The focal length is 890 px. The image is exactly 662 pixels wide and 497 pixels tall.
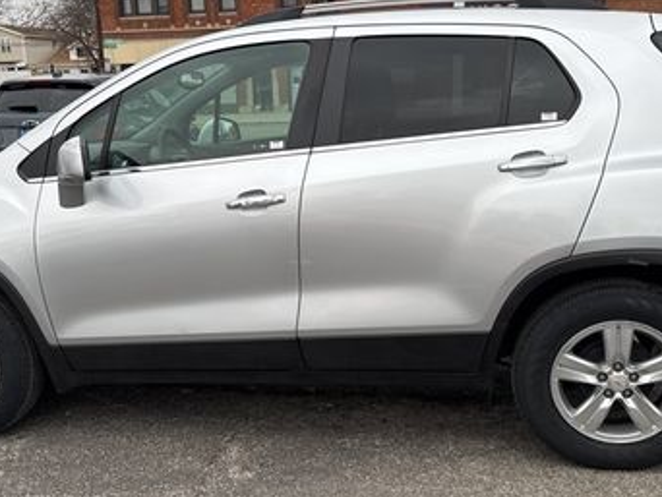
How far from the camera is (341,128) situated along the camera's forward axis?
3696mm

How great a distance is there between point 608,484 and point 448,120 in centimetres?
160

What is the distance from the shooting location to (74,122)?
12.8ft

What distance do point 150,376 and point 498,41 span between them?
2055 mm

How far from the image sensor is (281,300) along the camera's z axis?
12.2 feet

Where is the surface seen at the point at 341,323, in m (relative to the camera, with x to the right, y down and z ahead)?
(0.04, 0.31, 3.69)

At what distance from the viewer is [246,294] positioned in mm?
3736

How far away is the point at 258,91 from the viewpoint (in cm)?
388

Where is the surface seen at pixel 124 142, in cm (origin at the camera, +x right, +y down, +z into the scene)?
(-89, -46, 387)

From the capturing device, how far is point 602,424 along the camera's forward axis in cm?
365

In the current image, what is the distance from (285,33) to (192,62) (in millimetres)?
420

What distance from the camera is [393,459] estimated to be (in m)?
3.84

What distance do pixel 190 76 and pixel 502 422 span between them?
7.02 ft

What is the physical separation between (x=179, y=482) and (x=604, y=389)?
178 cm

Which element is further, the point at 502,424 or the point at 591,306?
the point at 502,424

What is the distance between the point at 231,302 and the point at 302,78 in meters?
0.99

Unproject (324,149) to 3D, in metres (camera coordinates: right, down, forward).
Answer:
(-0.03, -0.40, 3.67)

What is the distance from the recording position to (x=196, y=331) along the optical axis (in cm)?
378

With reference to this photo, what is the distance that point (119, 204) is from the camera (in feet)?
12.4
